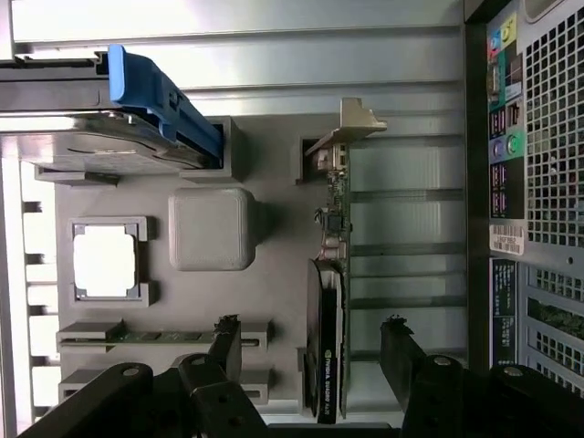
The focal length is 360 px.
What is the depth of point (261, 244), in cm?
26.3
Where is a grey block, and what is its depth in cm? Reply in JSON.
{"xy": [212, 228], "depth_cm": 12.2}
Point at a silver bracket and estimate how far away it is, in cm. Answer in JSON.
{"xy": [354, 123], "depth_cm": 14.0}
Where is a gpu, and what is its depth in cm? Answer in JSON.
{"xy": [327, 342], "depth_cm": 18.8}
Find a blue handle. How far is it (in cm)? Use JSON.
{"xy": [155, 91], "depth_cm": 11.8}
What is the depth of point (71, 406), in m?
0.079
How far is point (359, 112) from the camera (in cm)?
14.0
